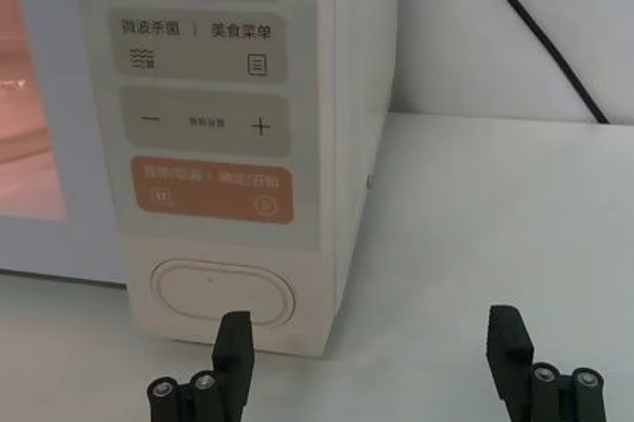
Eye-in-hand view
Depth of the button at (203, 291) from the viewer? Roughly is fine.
The camera is 23 centimetres from the button at (203, 291).

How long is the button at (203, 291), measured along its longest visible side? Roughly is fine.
Probably 6 centimetres.

